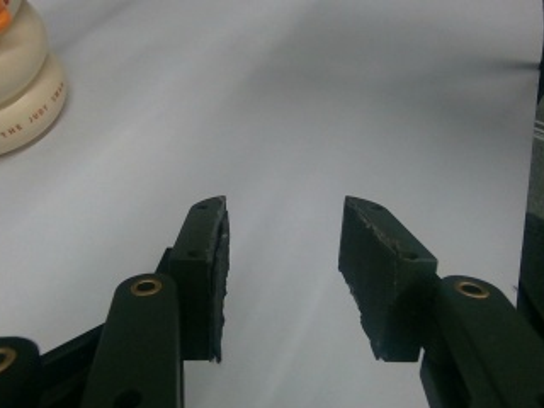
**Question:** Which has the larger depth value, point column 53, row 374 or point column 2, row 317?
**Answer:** Point column 2, row 317

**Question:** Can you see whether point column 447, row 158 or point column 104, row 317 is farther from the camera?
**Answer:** Point column 447, row 158

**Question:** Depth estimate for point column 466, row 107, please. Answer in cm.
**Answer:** 28.8 cm

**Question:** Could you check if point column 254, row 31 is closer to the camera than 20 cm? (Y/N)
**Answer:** N

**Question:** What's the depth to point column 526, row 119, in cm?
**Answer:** 28.8 cm

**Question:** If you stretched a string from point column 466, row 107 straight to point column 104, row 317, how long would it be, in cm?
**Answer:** 28.7 cm

